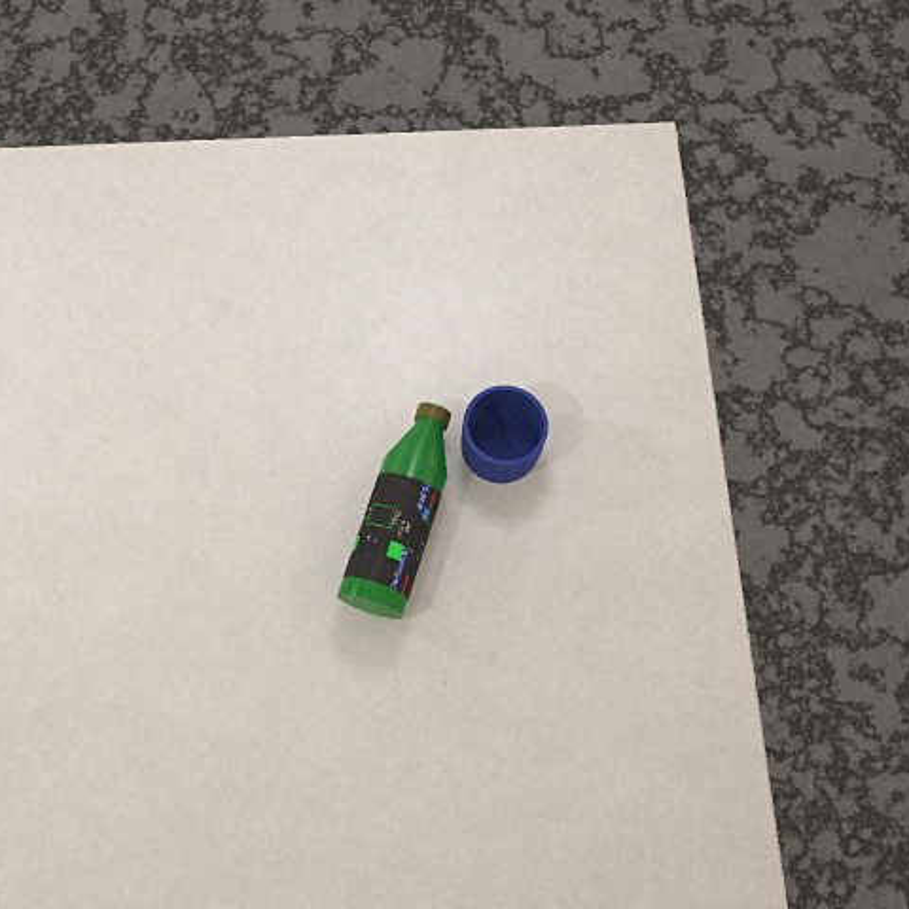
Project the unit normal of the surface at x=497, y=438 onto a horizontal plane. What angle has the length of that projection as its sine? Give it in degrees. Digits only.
0

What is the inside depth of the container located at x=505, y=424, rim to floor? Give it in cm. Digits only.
5

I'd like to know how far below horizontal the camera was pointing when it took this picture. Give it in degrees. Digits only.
71

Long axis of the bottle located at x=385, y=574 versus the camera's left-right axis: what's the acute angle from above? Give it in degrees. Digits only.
73

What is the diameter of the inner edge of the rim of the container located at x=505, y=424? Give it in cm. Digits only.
6

